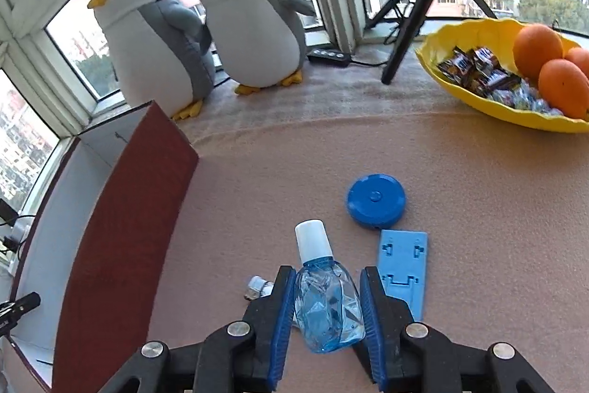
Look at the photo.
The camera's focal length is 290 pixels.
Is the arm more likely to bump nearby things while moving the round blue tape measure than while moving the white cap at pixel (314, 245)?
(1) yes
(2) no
(1) yes
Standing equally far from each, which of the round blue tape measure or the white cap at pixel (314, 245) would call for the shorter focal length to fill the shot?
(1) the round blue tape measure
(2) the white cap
(1) the round blue tape measure
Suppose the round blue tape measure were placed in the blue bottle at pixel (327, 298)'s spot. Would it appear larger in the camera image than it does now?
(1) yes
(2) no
(1) yes
